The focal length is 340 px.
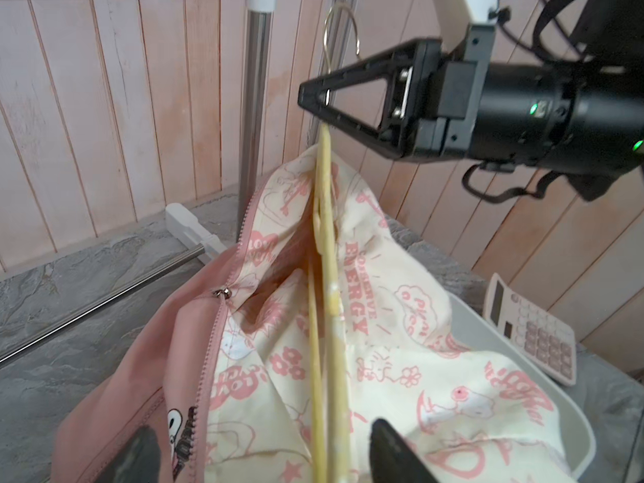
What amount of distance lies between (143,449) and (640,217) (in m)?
0.713

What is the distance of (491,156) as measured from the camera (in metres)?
0.234

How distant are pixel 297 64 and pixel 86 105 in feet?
1.430

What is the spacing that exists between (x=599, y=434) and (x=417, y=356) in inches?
16.73

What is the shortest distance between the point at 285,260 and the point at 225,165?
49.9cm

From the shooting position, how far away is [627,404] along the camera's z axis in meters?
0.558

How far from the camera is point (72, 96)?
0.439 meters

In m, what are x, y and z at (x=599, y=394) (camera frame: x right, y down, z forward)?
(0.382, 0.202, 0.559)

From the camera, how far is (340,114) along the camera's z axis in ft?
0.770

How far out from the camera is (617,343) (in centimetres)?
66.1

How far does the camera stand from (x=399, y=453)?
3.28 inches

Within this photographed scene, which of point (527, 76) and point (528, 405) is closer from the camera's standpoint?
point (527, 76)

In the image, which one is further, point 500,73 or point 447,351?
point 447,351

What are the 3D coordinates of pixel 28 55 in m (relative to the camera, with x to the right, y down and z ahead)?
(-0.375, -0.224, 0.382)

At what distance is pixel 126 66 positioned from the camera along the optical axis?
477 mm

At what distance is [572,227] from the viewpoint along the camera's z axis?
0.642 m

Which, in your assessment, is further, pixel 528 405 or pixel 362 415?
pixel 528 405

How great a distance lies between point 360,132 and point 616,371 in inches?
23.75

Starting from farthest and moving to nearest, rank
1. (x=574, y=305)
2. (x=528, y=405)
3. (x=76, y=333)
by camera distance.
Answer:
1. (x=574, y=305)
2. (x=76, y=333)
3. (x=528, y=405)

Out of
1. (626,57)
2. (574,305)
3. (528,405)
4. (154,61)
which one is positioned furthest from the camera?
(574,305)

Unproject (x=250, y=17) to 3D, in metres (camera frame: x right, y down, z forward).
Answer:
(-0.067, -0.190, 0.306)

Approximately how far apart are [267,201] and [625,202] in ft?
1.908

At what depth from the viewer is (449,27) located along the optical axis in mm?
230
